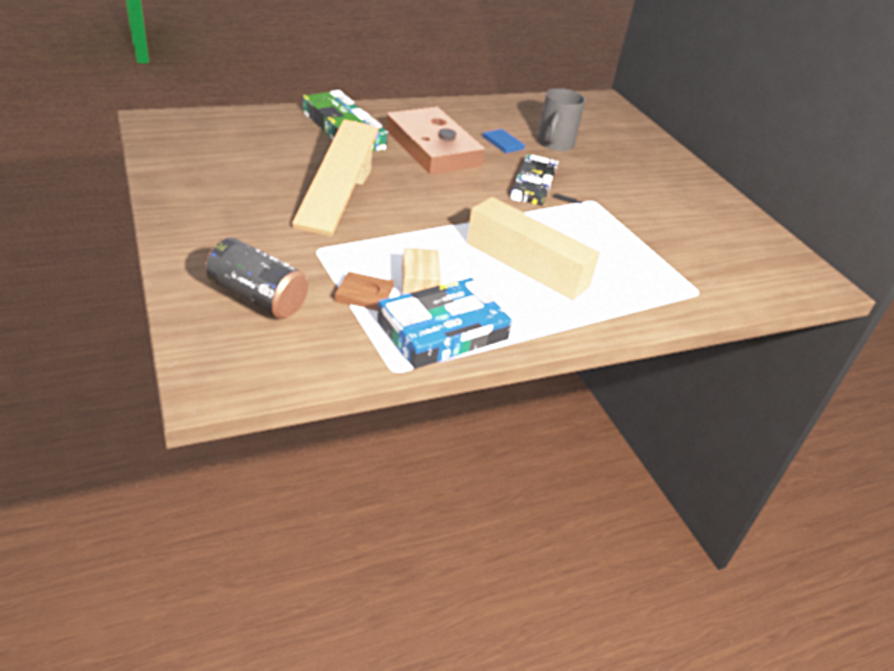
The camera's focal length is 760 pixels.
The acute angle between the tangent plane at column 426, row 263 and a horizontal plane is 0 degrees.
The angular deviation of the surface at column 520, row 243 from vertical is 0 degrees.
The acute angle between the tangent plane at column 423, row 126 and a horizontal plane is 1 degree.
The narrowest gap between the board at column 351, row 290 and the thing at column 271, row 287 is 3.8 centimetres.
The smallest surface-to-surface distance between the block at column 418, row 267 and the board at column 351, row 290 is 1.2 centimetres.
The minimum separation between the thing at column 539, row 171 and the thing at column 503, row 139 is 4.4 centimetres.
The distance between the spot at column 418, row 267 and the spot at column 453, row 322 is 12.1 centimetres.
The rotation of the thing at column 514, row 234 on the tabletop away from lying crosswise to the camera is 39 degrees.
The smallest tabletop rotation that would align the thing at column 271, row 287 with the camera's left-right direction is 32 degrees.
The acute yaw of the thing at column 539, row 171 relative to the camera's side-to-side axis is 75 degrees.
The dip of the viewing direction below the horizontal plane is 40 degrees.
